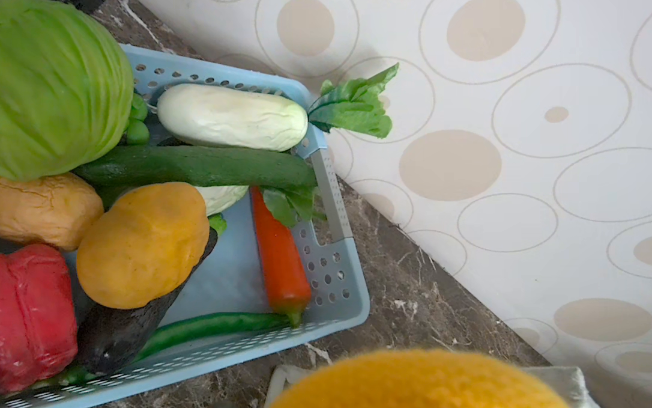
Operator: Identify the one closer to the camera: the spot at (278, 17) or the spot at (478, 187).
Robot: Of the spot at (278, 17) and the spot at (478, 187), nearest the camera position is the spot at (278, 17).
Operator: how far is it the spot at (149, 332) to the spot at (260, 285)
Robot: The real-world distance between the spot at (149, 332) and the spot at (260, 285) is approximately 125mm.
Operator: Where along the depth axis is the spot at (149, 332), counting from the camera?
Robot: The z-distance from the camera to the spot at (149, 332) is 250mm.
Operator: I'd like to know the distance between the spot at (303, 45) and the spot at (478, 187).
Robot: The spot at (303, 45) and the spot at (478, 187) are 258mm apart.
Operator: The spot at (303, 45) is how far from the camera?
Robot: The range from the camera to the spot at (303, 45) is 416mm.
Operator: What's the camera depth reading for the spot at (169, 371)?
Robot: Along the camera's viewing axis, the spot at (169, 371) is 218mm out.
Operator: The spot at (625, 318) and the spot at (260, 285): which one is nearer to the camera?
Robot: The nearer to the camera, of the spot at (625, 318) and the spot at (260, 285), is the spot at (260, 285).
